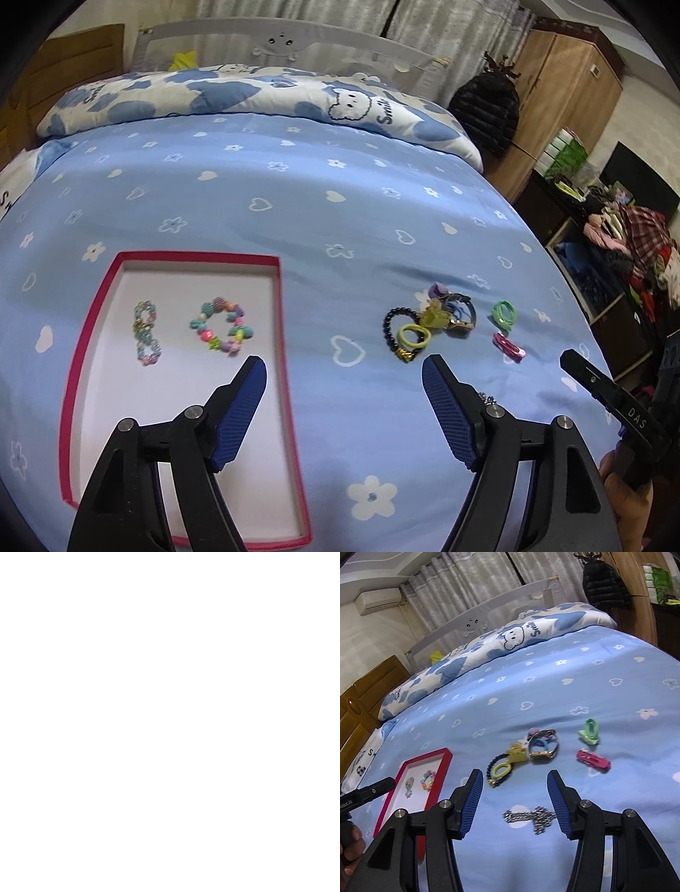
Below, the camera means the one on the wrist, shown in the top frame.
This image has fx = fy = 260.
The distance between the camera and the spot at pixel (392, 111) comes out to 32 in.
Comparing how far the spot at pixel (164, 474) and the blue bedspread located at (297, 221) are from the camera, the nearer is the spot at pixel (164, 474).
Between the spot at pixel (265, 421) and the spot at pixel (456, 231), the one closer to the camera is the spot at pixel (265, 421).
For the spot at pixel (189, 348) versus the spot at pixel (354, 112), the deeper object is the spot at pixel (354, 112).
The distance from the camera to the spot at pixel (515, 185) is 62 in.
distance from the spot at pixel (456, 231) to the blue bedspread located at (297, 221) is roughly 13 in
